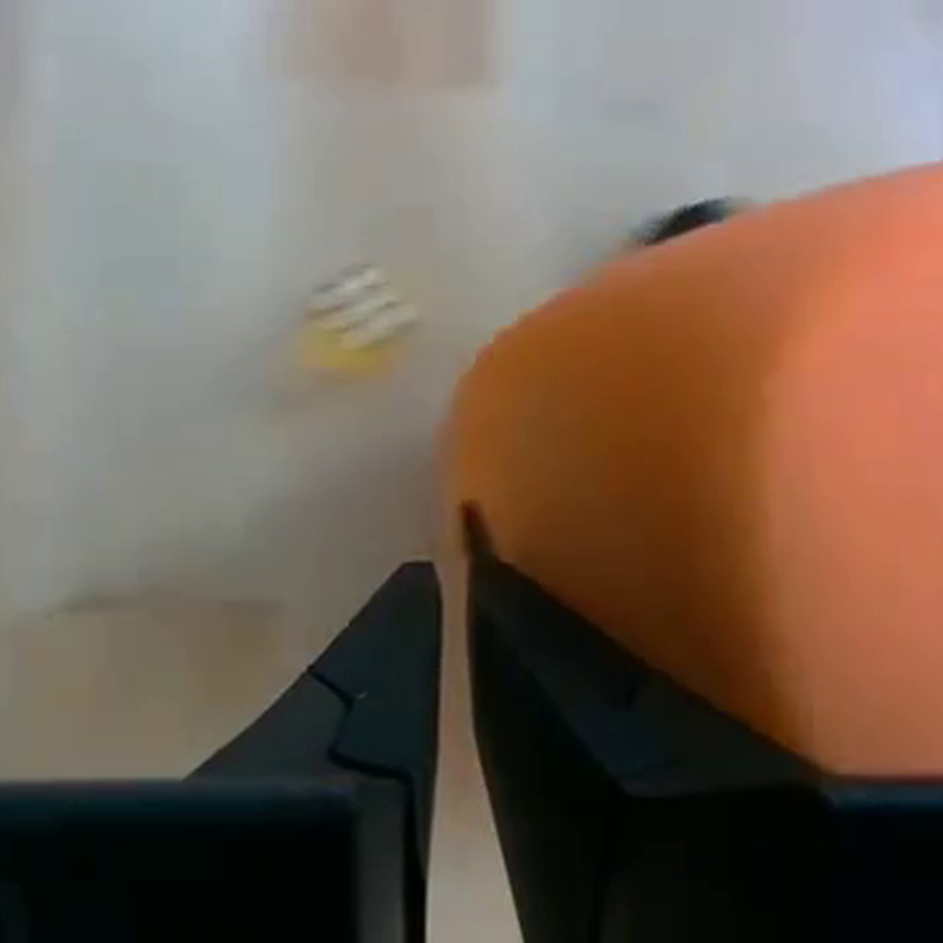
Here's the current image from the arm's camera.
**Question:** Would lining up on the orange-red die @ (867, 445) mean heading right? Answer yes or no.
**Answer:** Yes.

